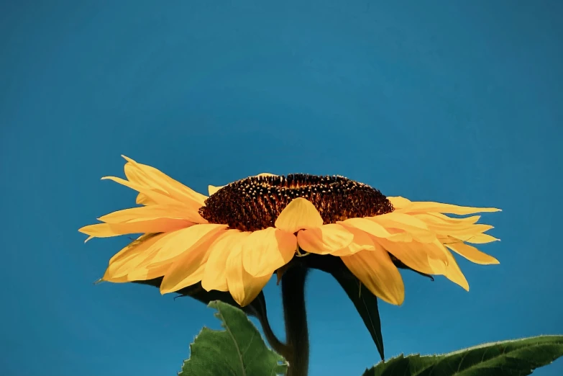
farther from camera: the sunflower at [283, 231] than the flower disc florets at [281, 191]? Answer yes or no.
No

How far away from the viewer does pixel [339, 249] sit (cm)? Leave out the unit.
32.3

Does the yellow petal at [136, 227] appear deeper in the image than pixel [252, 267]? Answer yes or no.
Yes

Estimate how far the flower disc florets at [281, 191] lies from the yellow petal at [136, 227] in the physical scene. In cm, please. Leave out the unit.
7.1

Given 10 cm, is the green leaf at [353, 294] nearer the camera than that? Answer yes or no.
No

